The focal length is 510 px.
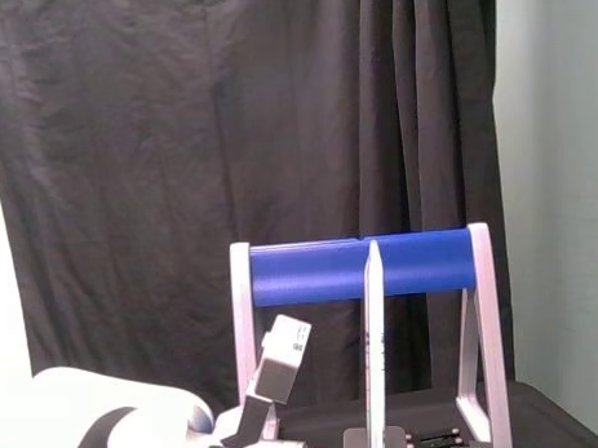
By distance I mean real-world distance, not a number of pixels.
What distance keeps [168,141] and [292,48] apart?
1.277 feet

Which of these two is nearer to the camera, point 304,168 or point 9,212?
point 304,168

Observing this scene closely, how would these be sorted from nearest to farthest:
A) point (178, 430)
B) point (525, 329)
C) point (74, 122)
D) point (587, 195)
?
point (178, 430) < point (587, 195) < point (525, 329) < point (74, 122)

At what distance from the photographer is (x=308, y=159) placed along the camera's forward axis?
123.9 cm

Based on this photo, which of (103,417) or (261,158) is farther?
(261,158)

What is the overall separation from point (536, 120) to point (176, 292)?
39.14 inches

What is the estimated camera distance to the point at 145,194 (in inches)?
53.84

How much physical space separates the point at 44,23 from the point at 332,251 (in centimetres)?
121.9

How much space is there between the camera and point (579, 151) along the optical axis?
1.001 m

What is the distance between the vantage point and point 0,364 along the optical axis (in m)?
1.509

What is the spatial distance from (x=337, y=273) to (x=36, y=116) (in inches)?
47.10

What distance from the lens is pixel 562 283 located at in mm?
1102

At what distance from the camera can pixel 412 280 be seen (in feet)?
1.872

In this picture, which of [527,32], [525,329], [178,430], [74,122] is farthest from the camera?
[74,122]

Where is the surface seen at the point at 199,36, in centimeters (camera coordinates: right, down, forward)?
(-23.8, -45.3, 129.1)

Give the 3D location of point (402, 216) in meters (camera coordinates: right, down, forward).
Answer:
(0.225, -0.016, 1.098)

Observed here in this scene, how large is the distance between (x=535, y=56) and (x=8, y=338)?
1578mm

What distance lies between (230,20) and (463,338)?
964 millimetres

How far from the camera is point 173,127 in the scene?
1329 mm

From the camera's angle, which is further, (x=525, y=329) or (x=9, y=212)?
(x=9, y=212)

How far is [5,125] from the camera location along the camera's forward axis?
4.804 feet

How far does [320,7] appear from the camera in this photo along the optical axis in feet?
3.949

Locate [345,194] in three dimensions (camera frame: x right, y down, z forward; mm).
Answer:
(109, -68, 1181)
